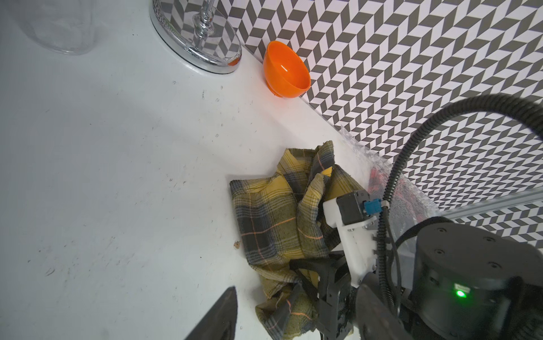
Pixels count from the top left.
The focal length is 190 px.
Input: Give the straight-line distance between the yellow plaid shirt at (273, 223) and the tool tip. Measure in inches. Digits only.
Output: 7.0
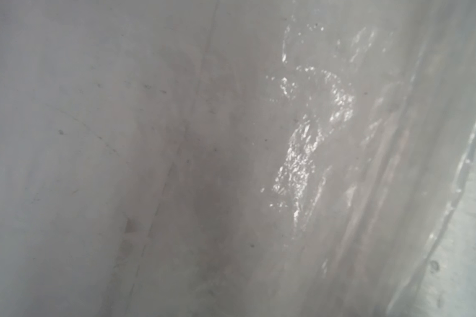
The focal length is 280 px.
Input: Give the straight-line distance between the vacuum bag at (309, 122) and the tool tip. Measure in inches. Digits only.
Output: 2.7
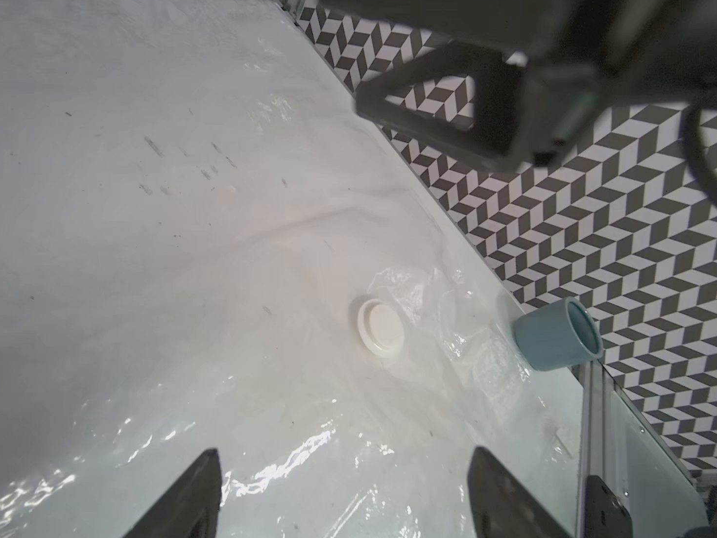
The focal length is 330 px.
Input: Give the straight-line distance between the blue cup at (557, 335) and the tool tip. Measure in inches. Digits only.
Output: 16.4
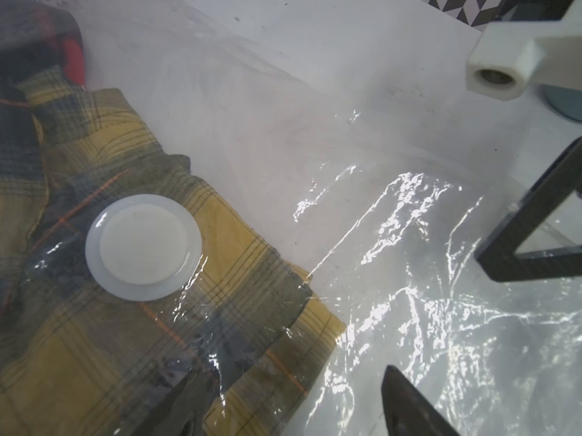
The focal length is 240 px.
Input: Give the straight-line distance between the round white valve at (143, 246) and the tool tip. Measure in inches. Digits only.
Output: 3.7
